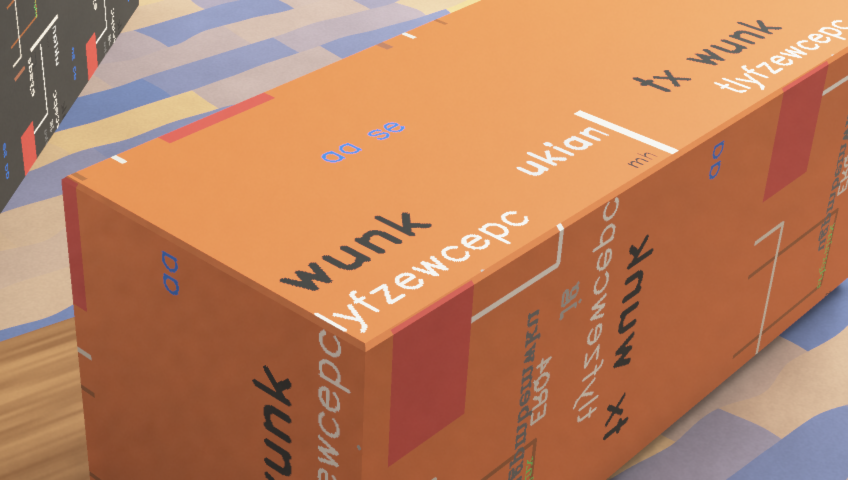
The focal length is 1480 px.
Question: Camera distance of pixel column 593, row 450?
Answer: It's roughly 29.7 centimeters from the lens.

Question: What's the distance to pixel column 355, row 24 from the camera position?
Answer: Pixel column 355, row 24 sits about 50.7 centimeters away.

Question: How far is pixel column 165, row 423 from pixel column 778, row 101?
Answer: It comes to 13.8 centimeters.

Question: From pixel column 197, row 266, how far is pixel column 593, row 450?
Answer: The distance is about 9.8 centimeters.

